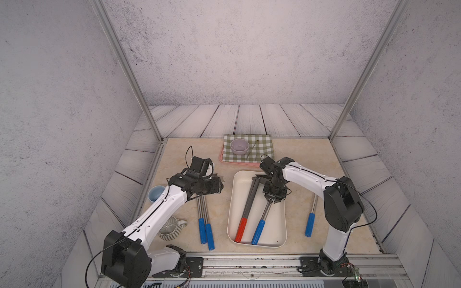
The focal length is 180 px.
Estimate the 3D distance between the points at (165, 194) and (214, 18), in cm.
73.0
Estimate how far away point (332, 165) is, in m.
1.09
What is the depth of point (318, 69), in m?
0.92
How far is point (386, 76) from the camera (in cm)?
81.2
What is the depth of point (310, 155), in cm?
115.0
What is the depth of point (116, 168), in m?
0.81
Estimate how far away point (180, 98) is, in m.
1.05
